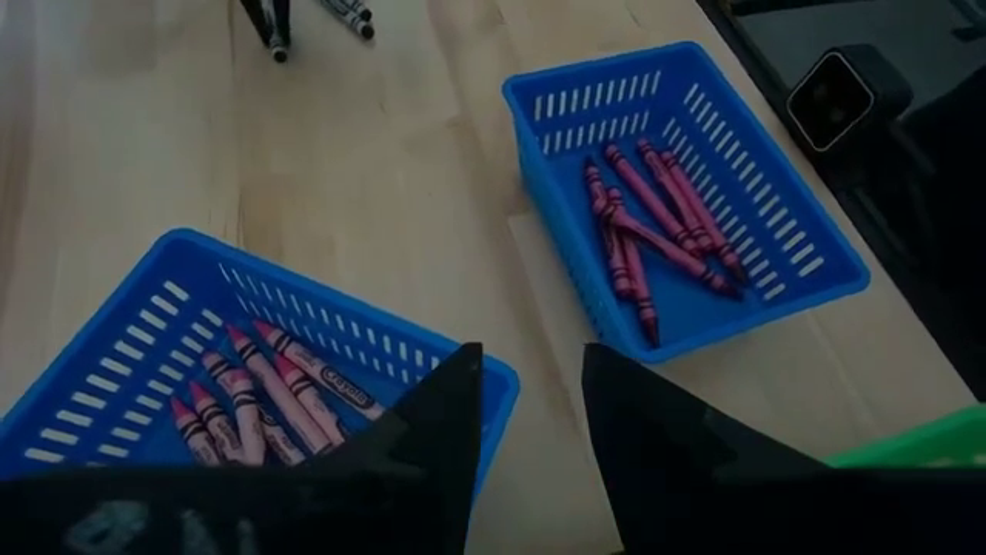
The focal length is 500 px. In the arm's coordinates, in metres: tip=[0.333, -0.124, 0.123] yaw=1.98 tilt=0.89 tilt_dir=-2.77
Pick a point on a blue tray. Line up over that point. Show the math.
Blue tray: at (655, 93)
Where the gripper would land: (509, 474)
Offset right in the image ≈ 0.083 m
Offset up in the image ≈ 0.194 m
Image right, in the arm's axes = (cos(yaw), sin(yaw)) = (cos(1.98), sin(1.98)) = (-0.398, 0.917)
Image up, in the arm's axes = (-sin(yaw), cos(yaw)) = (-0.917, -0.398)
Move = offset right · image right + offset up · image up = 0.083 · (-0.398, 0.917) + 0.194 · (-0.917, -0.398) = (-0.211, -0.001) m
New position = tip + move = (0.333, -0.124) + (-0.211, -0.001) = (0.122, -0.125) m
Distance to move = √((-0.211)² + (-0.001)²) = 0.211 m
Already lined up (within 0.02 m)? 0.211 ≥ 0.02, so no
